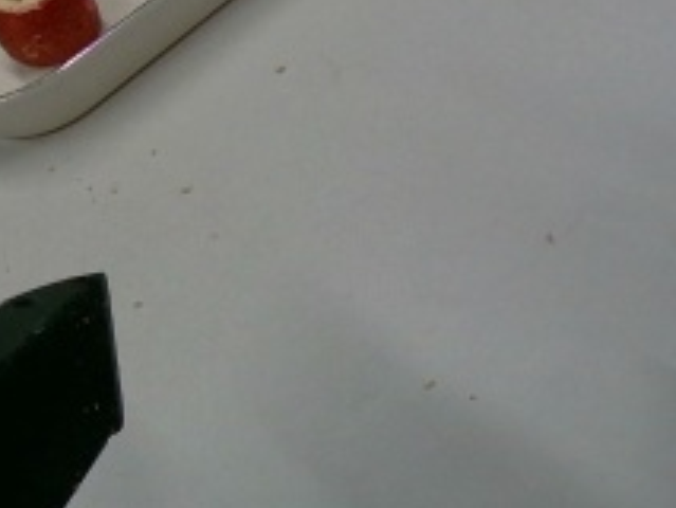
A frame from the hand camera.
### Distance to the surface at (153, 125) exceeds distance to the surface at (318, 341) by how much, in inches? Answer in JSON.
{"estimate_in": 2.1}

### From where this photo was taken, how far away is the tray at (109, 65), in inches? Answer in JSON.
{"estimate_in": 7.5}

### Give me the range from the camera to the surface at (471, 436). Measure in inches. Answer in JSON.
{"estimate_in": 4.6}

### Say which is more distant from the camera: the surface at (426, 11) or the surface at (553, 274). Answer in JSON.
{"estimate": "surface at (426, 11)"}

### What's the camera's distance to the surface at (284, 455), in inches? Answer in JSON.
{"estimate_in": 4.8}

